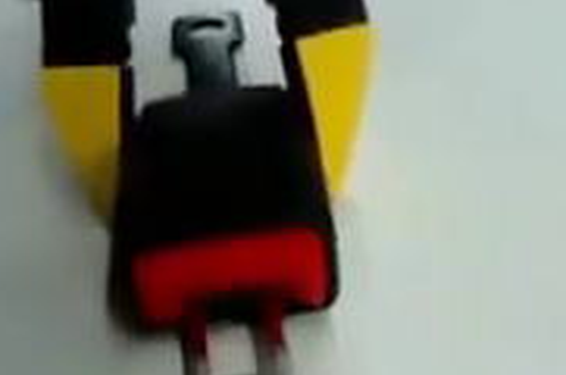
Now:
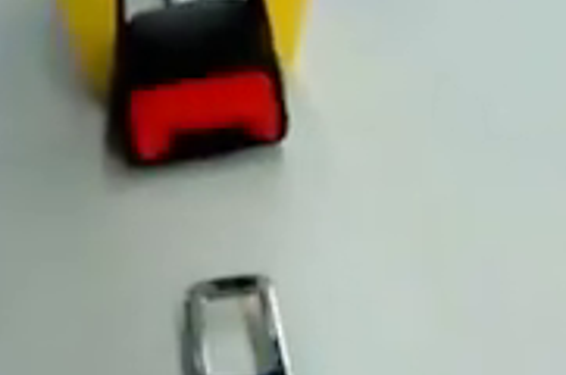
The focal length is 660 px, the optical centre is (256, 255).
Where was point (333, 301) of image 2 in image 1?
out of view
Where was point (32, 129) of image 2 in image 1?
[20, 248]
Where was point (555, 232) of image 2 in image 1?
out of view
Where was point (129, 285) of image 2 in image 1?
out of view
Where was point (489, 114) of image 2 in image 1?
out of view
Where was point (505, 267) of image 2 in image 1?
out of view
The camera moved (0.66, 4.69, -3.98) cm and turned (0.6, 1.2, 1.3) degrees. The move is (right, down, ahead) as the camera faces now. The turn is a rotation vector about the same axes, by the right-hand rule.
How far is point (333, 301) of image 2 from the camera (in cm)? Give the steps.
Match in image 1: out of view, so can't triangulate
Depth by eye ≈ 16.7 cm
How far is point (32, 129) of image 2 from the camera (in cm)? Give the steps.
Match in image 1: (20, 248)
Lens distortion: too large to triangulate
Depth by eye ≈ 22.5 cm
